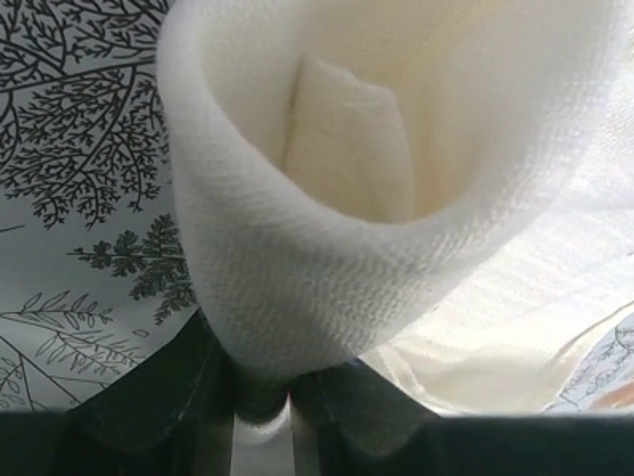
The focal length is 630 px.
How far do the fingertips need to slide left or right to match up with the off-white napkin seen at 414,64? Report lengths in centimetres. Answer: 2.9 centimetres to the right
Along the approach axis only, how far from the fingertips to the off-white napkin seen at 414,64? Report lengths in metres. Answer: 0.015 metres
